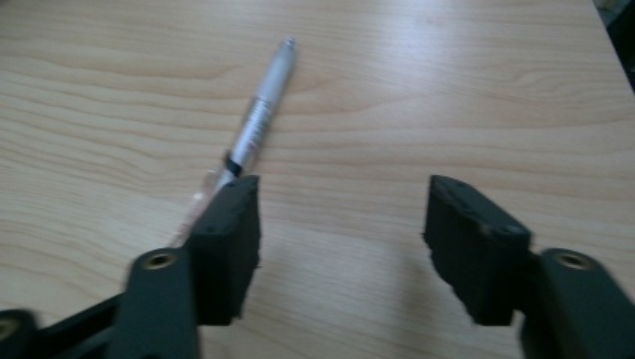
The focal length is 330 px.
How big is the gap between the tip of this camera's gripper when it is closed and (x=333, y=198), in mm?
18

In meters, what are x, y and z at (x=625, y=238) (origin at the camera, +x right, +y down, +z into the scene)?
(0.111, 0.021, 0.116)

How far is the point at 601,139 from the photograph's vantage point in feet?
0.463

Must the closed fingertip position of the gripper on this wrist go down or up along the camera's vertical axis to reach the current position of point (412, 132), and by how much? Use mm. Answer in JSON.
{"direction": "up", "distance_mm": 28}

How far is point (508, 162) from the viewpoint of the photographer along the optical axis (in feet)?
0.447

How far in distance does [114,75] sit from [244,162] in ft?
0.344

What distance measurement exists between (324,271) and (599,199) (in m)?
0.111

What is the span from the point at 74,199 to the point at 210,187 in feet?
0.189

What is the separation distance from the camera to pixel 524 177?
0.132 meters

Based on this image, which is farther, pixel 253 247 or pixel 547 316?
pixel 253 247

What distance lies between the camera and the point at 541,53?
6.86 inches

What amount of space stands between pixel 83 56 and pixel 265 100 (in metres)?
0.123

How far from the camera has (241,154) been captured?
130 mm

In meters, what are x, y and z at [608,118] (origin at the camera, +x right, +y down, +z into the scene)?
(0.133, -0.028, 0.148)

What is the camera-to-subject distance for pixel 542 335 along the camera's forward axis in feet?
0.201

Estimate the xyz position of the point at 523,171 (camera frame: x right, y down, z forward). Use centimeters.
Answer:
(8.5, -0.3, 13.4)

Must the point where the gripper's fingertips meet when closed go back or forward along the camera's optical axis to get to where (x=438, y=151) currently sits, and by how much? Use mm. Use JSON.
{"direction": "forward", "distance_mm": 28}

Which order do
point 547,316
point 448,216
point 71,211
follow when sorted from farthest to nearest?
point 71,211, point 448,216, point 547,316

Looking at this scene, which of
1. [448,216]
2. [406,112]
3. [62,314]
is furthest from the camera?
[406,112]

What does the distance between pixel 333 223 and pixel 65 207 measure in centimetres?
10.8

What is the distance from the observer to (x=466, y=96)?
159 millimetres

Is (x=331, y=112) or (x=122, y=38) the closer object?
(x=331, y=112)

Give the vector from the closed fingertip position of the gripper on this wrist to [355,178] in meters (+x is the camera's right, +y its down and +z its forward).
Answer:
(0.007, -0.007, 0.022)

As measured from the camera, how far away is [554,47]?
0.177 metres

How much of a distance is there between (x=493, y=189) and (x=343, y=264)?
6.8cm

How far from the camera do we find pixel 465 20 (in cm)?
19.4

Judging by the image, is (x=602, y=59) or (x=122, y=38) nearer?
(x=602, y=59)
